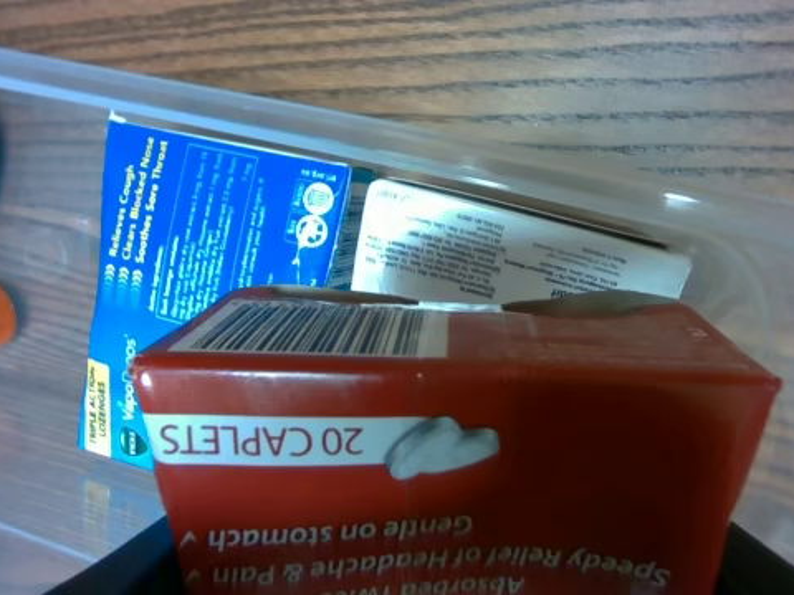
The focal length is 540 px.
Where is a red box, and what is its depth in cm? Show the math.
Position in the image: (414, 448)
Edges: (153, 439), (755, 447)
Size in pixels = sqrt((755 - 153)^2 + (447 - 439)^2) = 602 px
Actual size ≈ 6.2 cm
Depth = focal length * actual size / size in pixels = 540 * 6.2 / 602 = 5.6 cm
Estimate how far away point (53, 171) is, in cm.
21.0
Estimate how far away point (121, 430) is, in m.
0.177
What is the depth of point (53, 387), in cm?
22.9
